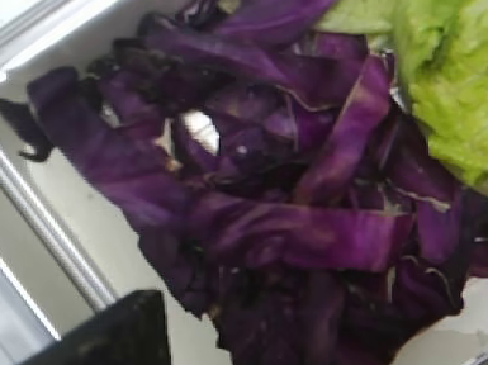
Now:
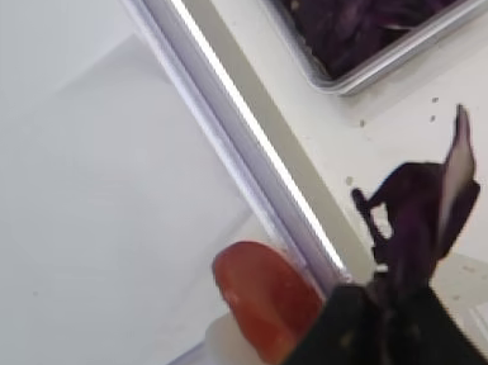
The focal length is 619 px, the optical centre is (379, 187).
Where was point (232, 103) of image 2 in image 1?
out of view
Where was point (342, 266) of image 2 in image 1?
out of view
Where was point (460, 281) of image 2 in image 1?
out of view
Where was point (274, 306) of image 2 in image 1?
out of view
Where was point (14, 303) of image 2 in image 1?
out of view
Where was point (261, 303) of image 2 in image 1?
out of view
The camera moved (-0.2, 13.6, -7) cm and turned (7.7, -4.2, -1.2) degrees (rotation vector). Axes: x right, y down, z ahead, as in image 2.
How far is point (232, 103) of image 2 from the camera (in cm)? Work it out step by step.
Same point in image 1: out of view, so can't triangulate
Depth ≈ 26.0 cm
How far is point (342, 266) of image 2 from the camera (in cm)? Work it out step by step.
Same point in image 1: out of view, so can't triangulate
Depth ≈ 24.4 cm
